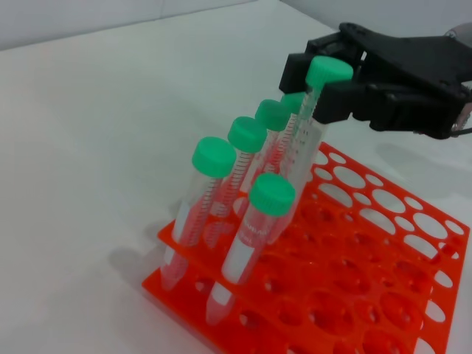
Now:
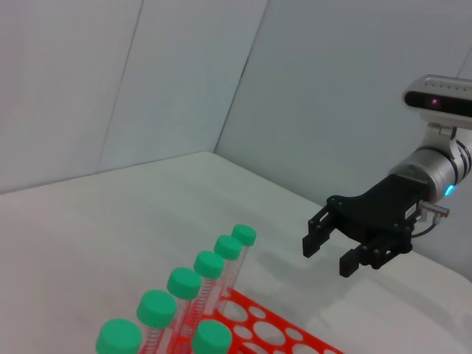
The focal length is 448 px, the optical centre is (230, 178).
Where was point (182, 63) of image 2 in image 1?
out of view
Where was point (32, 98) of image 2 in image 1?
out of view
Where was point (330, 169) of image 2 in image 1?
[414, 18]
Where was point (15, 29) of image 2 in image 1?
out of view
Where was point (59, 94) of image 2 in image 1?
out of view
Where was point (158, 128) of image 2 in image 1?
out of view
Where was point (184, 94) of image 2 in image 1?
out of view
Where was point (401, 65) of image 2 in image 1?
out of view
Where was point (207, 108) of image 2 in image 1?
out of view
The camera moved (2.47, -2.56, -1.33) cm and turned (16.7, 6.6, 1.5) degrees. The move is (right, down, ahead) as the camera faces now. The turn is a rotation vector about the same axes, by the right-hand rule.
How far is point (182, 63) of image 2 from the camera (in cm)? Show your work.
Match in image 1: out of view, so can't triangulate
Depth by eye ≈ 73.6 cm
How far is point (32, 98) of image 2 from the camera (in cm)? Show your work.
Match in image 1: out of view, so can't triangulate
Depth by eye ≈ 50.3 cm
